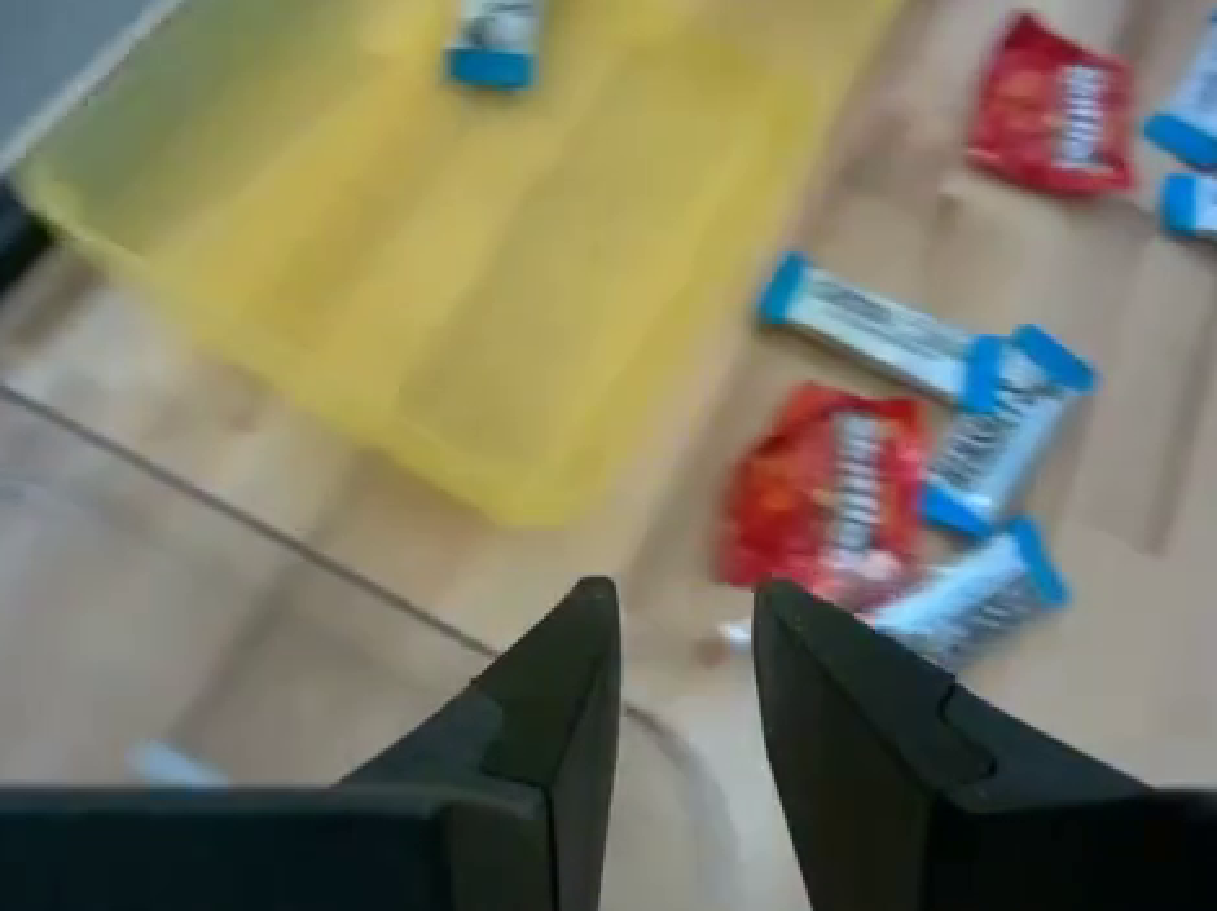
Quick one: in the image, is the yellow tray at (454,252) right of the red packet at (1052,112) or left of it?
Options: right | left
left
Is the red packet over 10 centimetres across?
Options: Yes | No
No
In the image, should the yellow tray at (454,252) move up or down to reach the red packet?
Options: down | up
up
